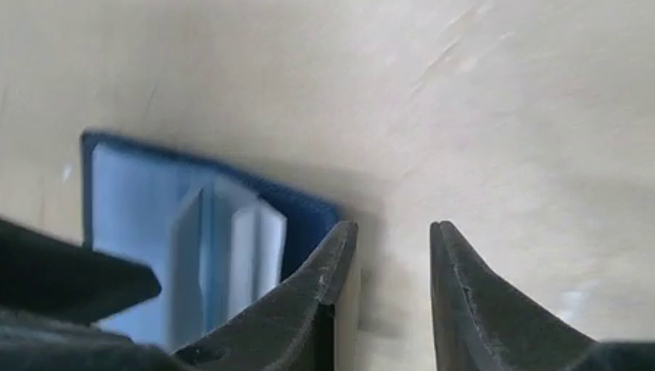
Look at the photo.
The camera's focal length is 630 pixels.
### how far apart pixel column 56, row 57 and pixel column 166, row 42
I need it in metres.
0.075 metres.

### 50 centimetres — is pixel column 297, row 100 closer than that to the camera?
Yes.

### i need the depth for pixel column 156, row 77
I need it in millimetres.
293 millimetres.

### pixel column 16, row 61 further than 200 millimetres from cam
Yes.

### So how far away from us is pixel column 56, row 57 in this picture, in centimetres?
32.7 centimetres.

